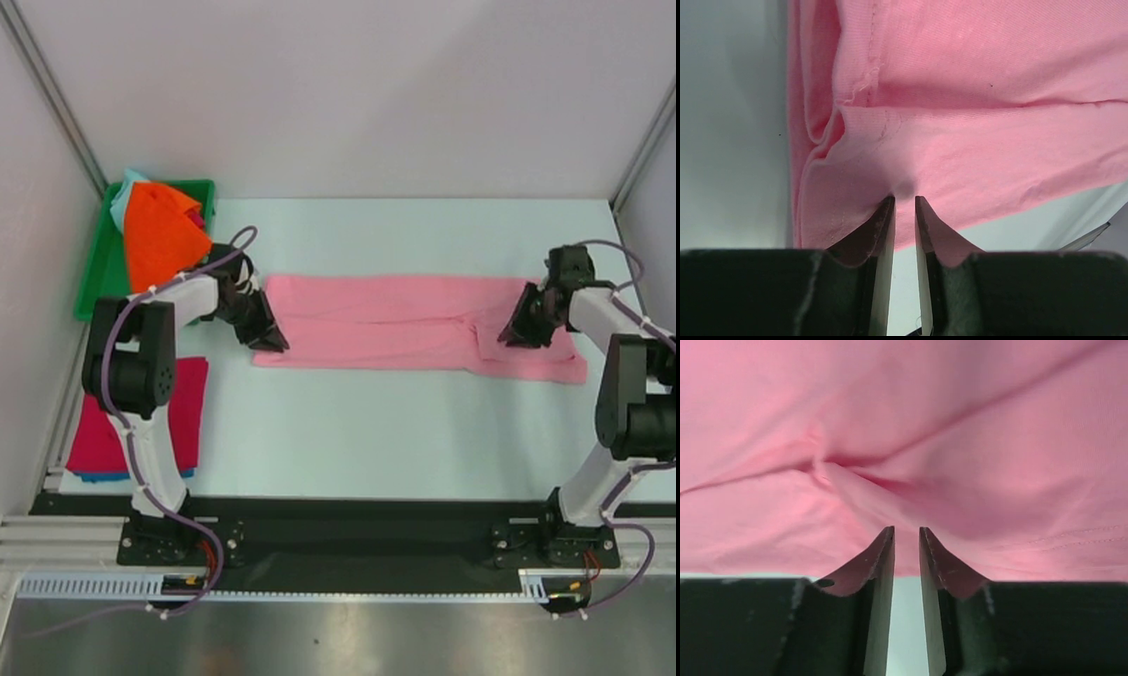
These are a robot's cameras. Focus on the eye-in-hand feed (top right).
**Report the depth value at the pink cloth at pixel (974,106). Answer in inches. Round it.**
About 5in

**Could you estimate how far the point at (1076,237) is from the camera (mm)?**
About 615mm

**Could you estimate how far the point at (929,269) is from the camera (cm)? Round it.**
About 6cm

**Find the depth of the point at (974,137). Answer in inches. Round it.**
About 6in

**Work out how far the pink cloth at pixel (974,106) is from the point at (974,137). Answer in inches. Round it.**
About 1in

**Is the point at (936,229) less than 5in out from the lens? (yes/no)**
Yes

